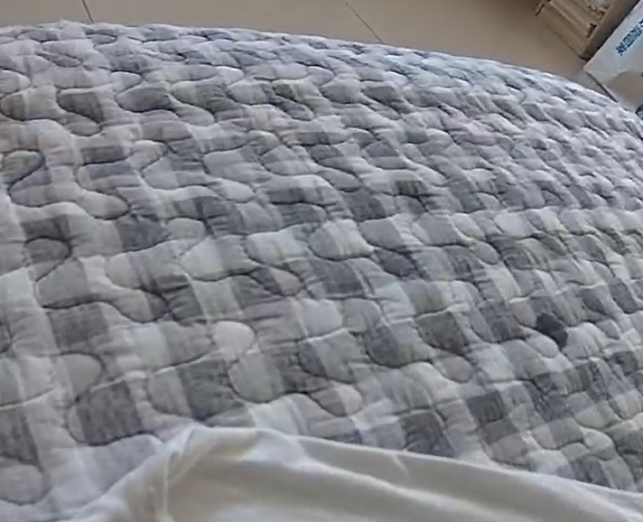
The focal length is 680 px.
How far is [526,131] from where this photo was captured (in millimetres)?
395

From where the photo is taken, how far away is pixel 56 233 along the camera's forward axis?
0.22m

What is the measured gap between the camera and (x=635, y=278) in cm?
33.8

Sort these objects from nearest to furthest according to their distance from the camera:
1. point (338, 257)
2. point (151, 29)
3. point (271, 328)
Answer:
point (271, 328)
point (338, 257)
point (151, 29)

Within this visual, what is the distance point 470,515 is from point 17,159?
20.1 centimetres

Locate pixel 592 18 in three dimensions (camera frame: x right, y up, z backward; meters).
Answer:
(0.859, 0.788, -1.908)

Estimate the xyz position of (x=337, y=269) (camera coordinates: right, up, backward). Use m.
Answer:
(0.006, -0.003, -0.249)

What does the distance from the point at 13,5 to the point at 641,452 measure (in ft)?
3.84

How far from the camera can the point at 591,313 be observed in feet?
0.97

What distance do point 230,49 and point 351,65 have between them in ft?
0.22

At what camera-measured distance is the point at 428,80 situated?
15.03 inches

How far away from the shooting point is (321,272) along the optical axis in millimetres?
245

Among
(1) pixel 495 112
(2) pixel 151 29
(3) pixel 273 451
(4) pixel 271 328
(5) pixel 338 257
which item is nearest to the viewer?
(3) pixel 273 451

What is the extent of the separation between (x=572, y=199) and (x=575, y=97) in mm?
155

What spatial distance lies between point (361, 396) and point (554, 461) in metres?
0.08

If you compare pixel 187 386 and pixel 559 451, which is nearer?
pixel 187 386

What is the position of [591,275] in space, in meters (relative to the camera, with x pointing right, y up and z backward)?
(0.134, -0.002, -0.316)

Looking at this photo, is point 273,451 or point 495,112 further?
point 495,112

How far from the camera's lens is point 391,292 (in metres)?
0.25

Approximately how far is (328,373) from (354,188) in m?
0.10

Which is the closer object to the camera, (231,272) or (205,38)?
(231,272)

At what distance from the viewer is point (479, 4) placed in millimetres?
1897

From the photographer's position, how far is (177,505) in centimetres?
16.3
